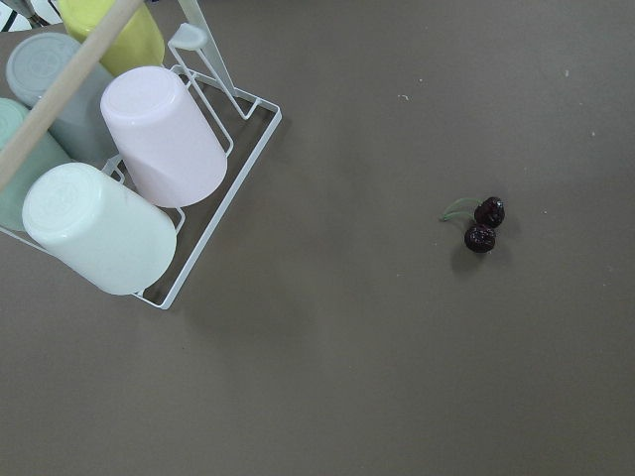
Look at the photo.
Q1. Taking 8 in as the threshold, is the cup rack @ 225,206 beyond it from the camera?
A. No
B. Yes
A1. B

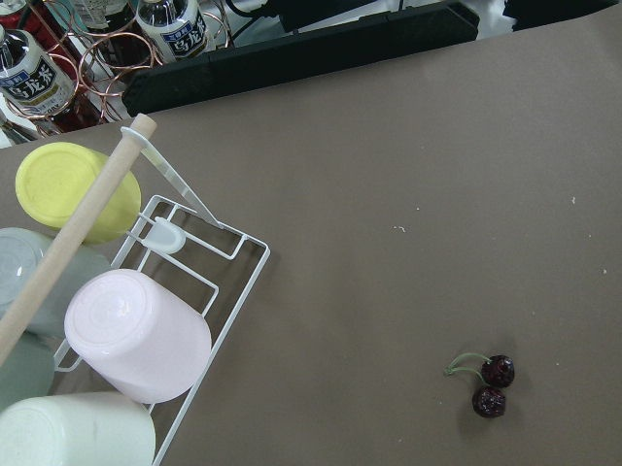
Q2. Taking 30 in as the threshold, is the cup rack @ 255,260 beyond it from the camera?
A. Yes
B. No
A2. B

